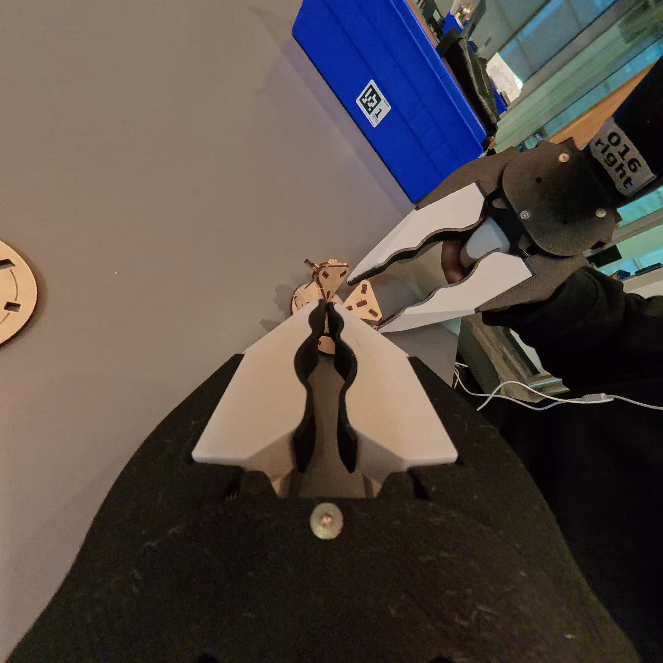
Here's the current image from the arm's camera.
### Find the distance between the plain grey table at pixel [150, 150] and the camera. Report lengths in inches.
6.2 inches or so.

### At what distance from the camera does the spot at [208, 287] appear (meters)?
The spot at [208, 287] sits about 0.148 meters away.

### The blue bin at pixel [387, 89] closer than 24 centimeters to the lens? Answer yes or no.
No.

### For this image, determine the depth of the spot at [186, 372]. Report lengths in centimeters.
The camera is 12.5 centimeters from the spot at [186, 372].

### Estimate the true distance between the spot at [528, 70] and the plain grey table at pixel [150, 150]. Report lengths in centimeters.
approx 695.8 centimeters

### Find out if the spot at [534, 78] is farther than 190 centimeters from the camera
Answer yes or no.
Yes.

